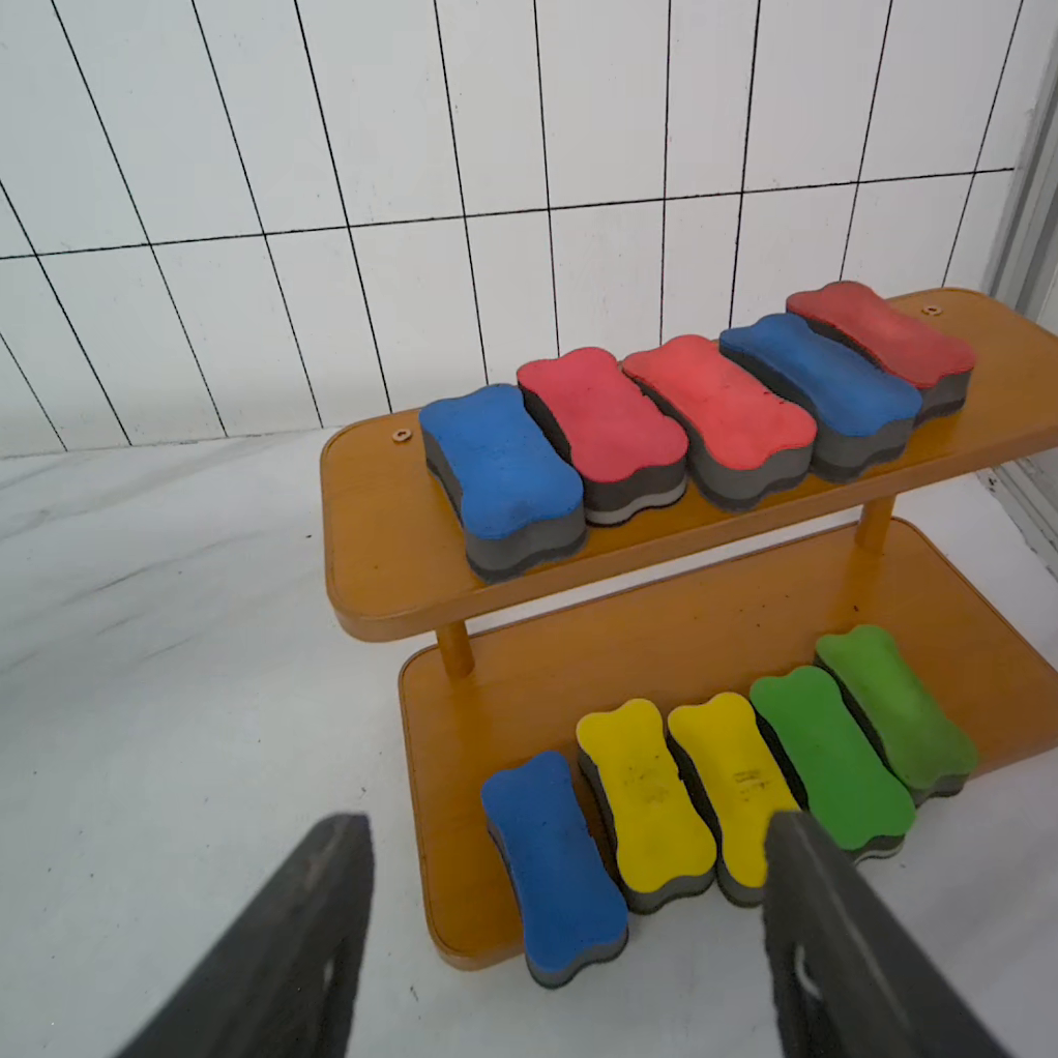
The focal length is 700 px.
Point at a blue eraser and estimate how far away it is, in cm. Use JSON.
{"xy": [567, 895], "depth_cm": 25.1}
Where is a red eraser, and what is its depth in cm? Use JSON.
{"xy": [623, 438], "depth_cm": 22.8}
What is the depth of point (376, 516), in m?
0.238
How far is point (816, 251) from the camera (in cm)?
48.8
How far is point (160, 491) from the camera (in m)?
0.501
